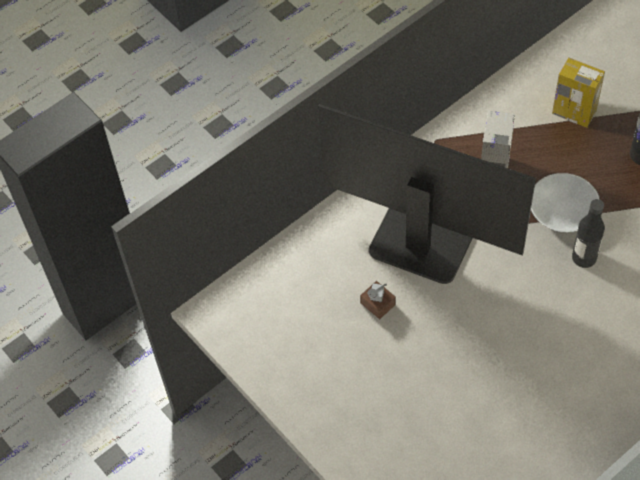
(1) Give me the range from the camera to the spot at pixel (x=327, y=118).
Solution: 300 centimetres
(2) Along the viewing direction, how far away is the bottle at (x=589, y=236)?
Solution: 311 centimetres
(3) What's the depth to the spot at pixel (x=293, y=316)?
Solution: 319 centimetres
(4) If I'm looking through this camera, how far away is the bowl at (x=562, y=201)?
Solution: 332 centimetres
